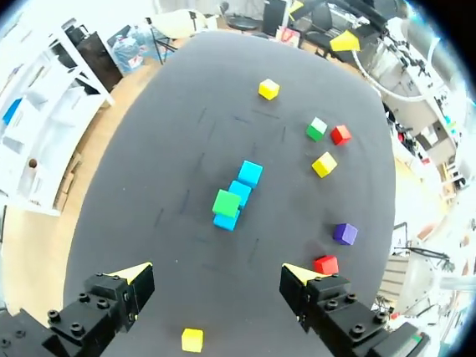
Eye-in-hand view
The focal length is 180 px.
The width of the green cube at pixel [227, 201] is 31 mm.
In reality, the blue cube at pixel [250, 173] is 32 mm wide.
Checking the green cube at pixel [227, 201] against the blue cube at pixel [250, 173], the one with less depth is the green cube.
